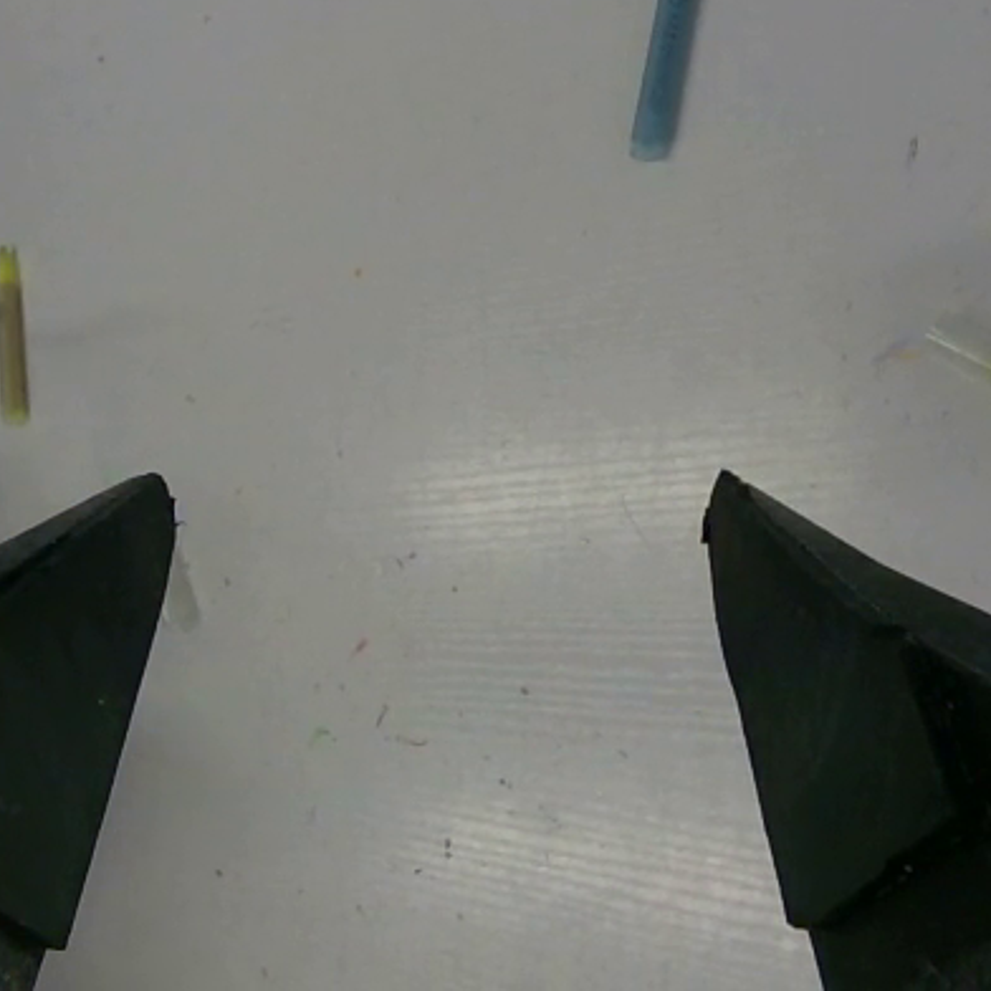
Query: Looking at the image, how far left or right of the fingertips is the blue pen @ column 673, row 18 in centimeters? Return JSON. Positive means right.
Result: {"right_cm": 7.5}
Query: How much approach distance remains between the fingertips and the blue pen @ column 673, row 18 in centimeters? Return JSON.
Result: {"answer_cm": 23.9}
